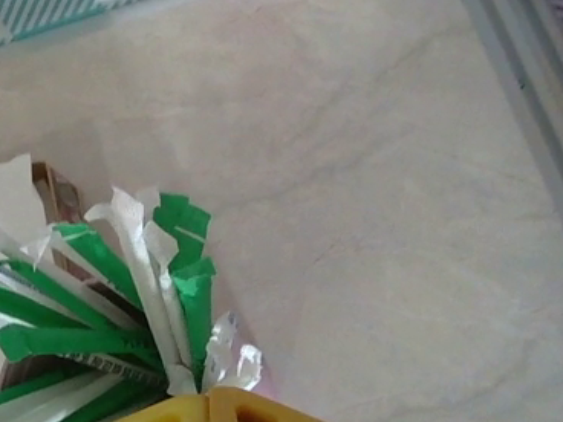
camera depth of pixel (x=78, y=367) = 282 millimeters
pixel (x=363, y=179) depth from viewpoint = 430 millimeters
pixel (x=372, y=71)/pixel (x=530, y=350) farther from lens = pixel (x=372, y=71)
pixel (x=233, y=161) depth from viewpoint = 445 millimeters
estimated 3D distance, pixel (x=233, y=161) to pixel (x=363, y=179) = 94 millimeters
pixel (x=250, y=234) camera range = 425 millimeters
